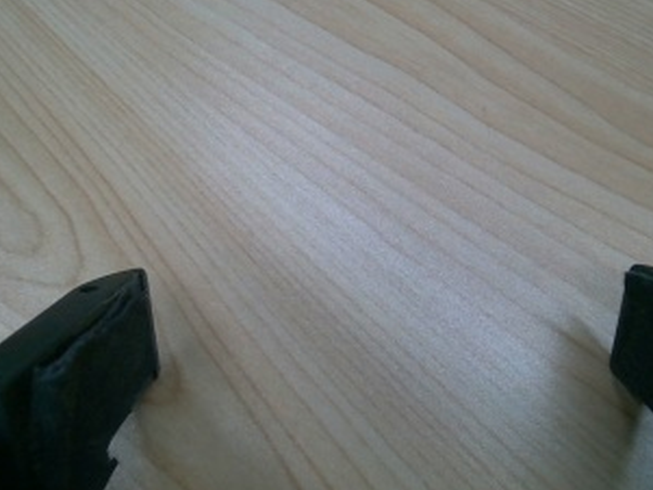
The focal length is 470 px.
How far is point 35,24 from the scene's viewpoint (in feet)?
0.481

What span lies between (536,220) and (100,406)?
0.315 ft

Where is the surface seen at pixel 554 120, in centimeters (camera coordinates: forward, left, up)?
(12.3, -6.0, 3.3)

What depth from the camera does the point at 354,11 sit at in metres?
0.145

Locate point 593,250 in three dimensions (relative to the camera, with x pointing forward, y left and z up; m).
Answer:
(0.105, -0.061, -0.001)

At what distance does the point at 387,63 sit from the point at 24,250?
0.343 ft

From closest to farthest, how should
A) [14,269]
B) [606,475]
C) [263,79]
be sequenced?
[606,475] → [14,269] → [263,79]

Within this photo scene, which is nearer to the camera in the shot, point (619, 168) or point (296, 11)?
point (619, 168)

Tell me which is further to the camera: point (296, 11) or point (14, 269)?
point (296, 11)

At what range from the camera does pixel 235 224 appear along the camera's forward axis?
0.111 m

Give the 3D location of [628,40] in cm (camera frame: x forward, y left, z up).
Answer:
(13.7, -8.9, 6.1)

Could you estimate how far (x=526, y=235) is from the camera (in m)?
0.108

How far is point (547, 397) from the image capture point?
91 millimetres

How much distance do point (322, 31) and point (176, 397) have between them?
11.0 cm

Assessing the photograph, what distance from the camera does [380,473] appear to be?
8.6 cm

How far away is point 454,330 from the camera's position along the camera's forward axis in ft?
0.320

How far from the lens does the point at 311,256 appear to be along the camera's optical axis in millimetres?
107

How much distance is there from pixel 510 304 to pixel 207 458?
6.9 centimetres

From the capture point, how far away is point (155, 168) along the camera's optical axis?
0.392 feet

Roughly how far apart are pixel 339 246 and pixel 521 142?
5.6 centimetres

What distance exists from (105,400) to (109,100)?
3.67 inches

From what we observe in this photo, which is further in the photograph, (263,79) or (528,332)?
(263,79)

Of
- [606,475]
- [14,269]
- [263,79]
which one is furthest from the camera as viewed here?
[263,79]
